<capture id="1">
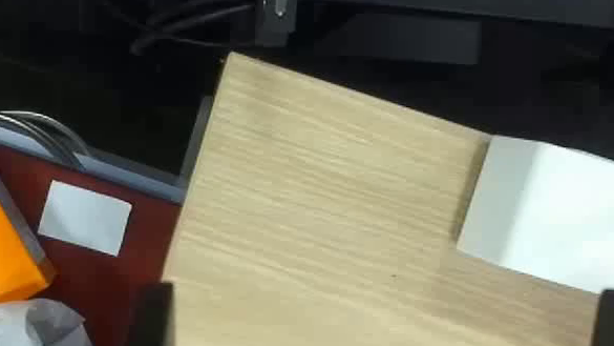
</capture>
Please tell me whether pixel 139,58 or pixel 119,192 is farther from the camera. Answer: pixel 139,58
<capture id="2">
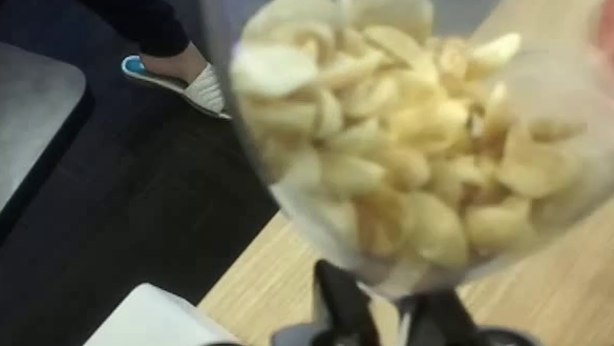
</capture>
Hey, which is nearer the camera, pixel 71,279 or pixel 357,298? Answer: pixel 357,298
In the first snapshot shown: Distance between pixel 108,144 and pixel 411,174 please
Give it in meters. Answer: about 0.831 metres
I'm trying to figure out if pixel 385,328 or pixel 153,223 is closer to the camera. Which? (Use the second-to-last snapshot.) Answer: pixel 385,328
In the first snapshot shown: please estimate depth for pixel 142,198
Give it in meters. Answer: about 0.661 metres
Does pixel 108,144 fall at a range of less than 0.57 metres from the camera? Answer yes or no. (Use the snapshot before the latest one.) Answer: no
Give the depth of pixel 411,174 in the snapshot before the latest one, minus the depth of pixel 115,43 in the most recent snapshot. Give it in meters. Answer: -1.059 metres
